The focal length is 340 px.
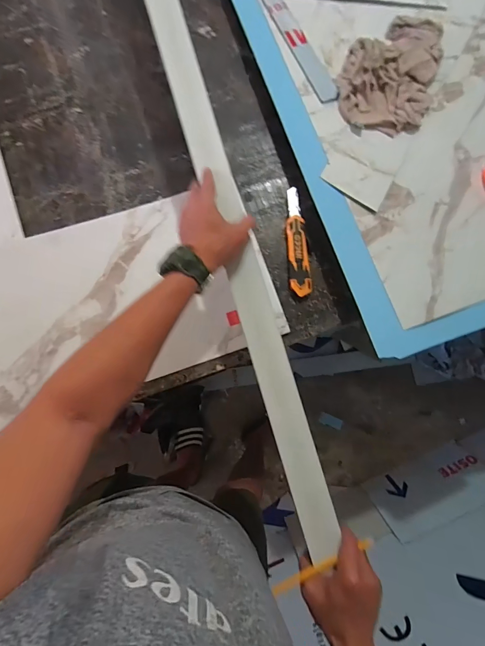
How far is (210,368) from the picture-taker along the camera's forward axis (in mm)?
579

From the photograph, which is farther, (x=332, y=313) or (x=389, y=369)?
(x=389, y=369)

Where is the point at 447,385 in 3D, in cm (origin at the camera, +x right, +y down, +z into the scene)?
(85.0, 25.9, 141.7)

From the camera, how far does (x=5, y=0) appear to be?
2.207 feet

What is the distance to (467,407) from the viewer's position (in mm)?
1380

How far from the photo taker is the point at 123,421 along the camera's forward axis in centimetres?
135.2

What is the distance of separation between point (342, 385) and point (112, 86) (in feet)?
3.932

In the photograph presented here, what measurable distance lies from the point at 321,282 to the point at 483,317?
292mm

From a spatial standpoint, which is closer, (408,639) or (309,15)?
(309,15)

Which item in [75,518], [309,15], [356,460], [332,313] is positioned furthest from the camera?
[356,460]

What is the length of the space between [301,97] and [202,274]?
46.2cm

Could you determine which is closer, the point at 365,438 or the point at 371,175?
the point at 371,175

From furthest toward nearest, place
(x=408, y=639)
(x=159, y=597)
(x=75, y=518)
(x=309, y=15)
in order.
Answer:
(x=408, y=639) > (x=309, y=15) > (x=75, y=518) > (x=159, y=597)

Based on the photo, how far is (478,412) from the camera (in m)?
1.356

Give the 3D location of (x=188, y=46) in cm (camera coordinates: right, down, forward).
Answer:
(-8.5, -43.2, 53.1)

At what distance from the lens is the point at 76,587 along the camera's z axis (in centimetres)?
25.1

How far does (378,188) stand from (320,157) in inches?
4.82

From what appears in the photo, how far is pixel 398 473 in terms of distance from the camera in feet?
4.294

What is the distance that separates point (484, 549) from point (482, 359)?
2.238 ft

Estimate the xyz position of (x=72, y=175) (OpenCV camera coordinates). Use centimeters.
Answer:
(-31.1, -27.0, 62.4)

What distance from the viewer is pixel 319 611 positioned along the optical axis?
1.413 feet

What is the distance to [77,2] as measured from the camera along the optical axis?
0.682 metres

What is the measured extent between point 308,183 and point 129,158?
1.089 ft
